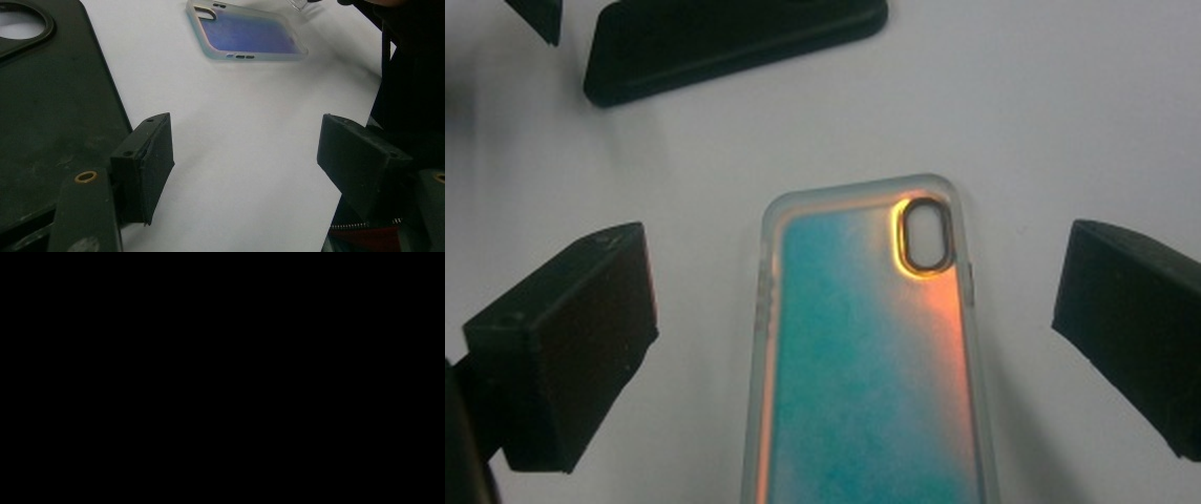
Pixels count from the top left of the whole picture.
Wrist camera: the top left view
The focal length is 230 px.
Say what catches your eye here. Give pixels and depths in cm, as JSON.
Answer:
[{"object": "iridescent case", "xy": [243, 35], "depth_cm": 25.3}, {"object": "black case", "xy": [46, 130], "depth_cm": 11.6}]

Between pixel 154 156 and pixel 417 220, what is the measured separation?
81 millimetres

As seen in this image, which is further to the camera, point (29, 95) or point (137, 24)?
point (137, 24)

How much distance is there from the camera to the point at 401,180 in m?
0.070

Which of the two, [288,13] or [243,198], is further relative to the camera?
[288,13]

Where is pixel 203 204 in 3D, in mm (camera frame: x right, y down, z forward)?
(-12, 50, 145)

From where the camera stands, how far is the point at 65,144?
11.6 centimetres

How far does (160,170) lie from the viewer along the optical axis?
0.086 meters

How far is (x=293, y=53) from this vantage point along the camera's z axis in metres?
0.282

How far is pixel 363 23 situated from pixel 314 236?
459 millimetres

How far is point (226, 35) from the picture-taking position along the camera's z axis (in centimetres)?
23.8

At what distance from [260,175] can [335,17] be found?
0.370 m

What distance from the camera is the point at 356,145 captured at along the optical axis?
3.21 inches

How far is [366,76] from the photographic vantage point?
0.346 meters

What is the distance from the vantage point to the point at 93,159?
4.66 inches

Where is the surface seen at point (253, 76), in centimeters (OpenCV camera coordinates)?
(3.2, -4.9, 22.7)

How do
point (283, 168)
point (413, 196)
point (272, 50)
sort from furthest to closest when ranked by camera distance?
point (272, 50)
point (283, 168)
point (413, 196)
